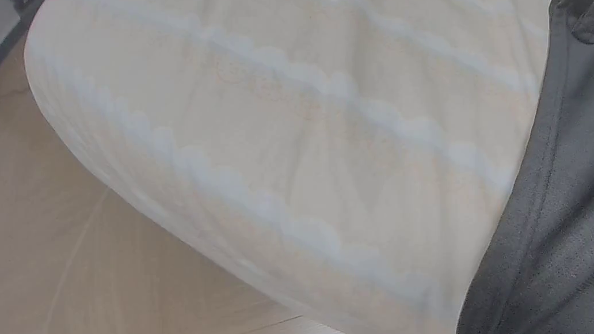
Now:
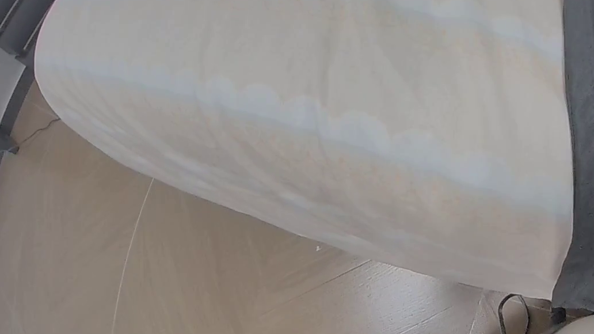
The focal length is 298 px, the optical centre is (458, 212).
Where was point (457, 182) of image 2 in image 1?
[395, 293]
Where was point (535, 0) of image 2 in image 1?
[493, 126]
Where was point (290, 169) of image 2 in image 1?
[250, 250]
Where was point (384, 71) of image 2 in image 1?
[345, 183]
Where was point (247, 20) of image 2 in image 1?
[231, 97]
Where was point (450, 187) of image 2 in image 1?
[389, 296]
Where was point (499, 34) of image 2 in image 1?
[454, 159]
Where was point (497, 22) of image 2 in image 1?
[454, 146]
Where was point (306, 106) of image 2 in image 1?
[272, 200]
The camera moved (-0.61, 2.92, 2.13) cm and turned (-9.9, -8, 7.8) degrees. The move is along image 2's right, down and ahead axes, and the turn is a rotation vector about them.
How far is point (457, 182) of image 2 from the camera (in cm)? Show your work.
In image 1: (395, 293)
Lens distortion: small
Without the rotation = (395, 293) rotated by (9.9, 8, -7.8) degrees = (446, 243)
Disparity in y = 243 - 182 = 61 px
Pixels from centre = 243 - 212 = 31 px
Depth = (focal length * move down - pixels from centre * move ahead) / disparity = (298 * 2.92 - 31 * 2.13) / 61 = (870.16 - 66.03) / 61 = 804.13 / 61 = 13.2 cm
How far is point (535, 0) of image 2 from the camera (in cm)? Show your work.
In image 1: (493, 126)
Lens distortion: too large to triangulate
Depth by eye: about 13.6 cm
